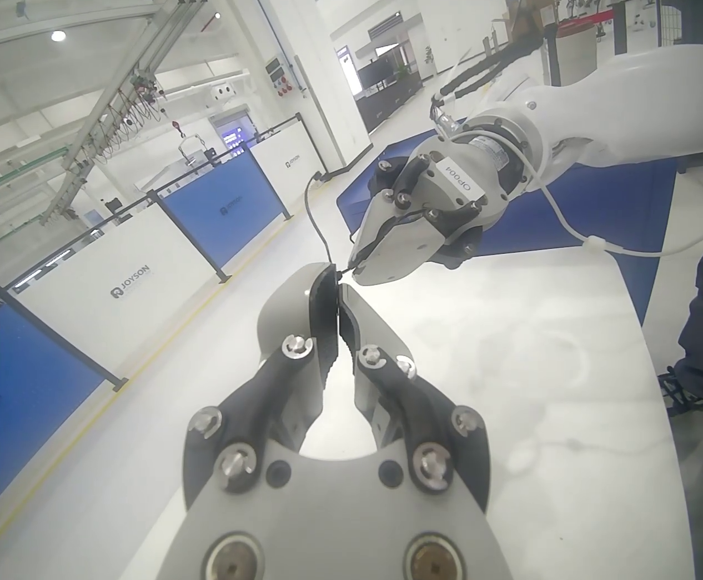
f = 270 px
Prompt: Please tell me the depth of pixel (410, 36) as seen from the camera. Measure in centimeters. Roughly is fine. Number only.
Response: 513

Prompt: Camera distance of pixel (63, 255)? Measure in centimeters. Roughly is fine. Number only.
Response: 198

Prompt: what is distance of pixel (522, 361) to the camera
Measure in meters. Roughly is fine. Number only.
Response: 0.35

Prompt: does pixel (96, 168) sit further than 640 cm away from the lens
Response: no

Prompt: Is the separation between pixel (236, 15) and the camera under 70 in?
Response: no

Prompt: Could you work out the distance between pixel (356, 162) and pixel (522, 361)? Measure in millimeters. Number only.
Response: 4839

